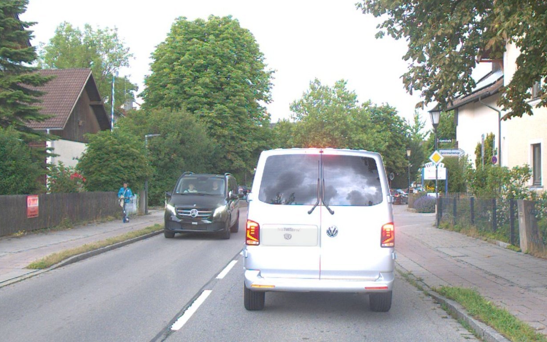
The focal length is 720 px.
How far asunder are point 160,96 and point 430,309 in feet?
160

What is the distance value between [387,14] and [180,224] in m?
11.0

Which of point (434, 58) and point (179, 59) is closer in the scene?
point (434, 58)

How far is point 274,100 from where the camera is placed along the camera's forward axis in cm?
6025

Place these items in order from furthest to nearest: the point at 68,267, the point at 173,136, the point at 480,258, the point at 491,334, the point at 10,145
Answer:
the point at 173,136
the point at 10,145
the point at 480,258
the point at 68,267
the point at 491,334

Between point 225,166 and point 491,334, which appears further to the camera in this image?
point 225,166

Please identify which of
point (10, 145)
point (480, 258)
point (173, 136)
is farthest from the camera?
point (173, 136)

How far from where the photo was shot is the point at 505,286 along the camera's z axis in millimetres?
10620

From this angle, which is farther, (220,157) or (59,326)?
(220,157)

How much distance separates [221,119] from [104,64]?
30.4ft

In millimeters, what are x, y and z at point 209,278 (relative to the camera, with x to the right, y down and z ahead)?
(-1078, 1739, 12277)

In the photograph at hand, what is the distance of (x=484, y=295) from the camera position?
920 cm

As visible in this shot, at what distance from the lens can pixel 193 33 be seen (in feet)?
194

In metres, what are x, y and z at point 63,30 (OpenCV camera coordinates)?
(-15.62, -9.97, 54.76)

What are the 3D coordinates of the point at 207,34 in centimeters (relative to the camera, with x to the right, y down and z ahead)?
(-538, -1060, 5893)

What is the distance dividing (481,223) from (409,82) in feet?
34.2

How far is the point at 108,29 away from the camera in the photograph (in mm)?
55665

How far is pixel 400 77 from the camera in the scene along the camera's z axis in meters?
12.7

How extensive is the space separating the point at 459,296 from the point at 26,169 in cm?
1533

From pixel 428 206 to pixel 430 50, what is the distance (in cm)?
3135

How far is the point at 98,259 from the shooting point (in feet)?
49.9

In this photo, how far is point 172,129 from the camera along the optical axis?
140ft

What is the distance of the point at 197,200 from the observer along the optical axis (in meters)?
21.6
